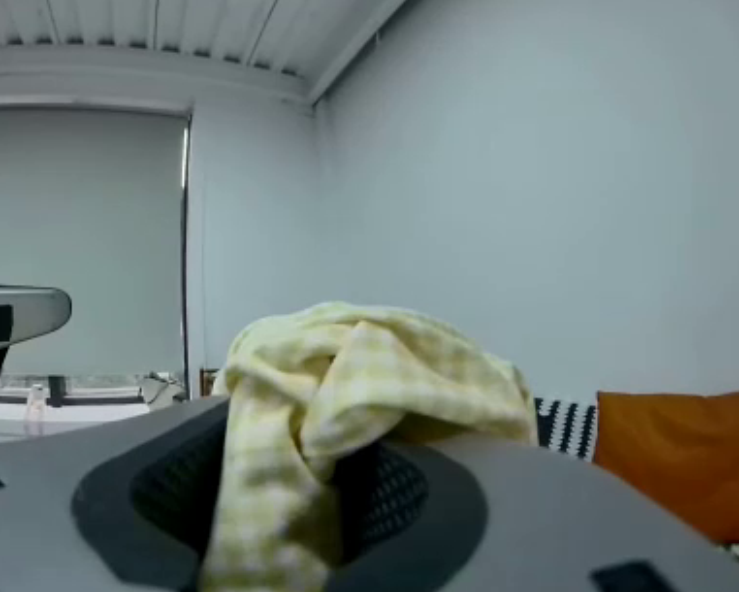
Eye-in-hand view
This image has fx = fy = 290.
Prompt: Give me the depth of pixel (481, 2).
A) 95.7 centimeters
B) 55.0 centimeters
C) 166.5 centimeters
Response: A) 95.7 centimeters

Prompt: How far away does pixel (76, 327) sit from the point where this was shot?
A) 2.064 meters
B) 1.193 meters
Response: B) 1.193 meters

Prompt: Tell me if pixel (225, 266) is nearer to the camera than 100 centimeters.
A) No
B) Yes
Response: A) No

